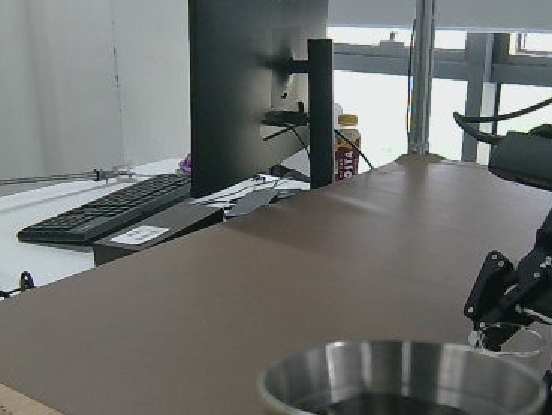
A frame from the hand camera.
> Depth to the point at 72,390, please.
The camera is 550 millimeters from the point at 72,390.
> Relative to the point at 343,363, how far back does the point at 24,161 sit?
About 2492 millimeters further away.
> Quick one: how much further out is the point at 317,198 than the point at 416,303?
The point at 317,198 is farther by 388 millimeters.
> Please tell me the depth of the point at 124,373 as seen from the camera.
That's 574 millimeters.
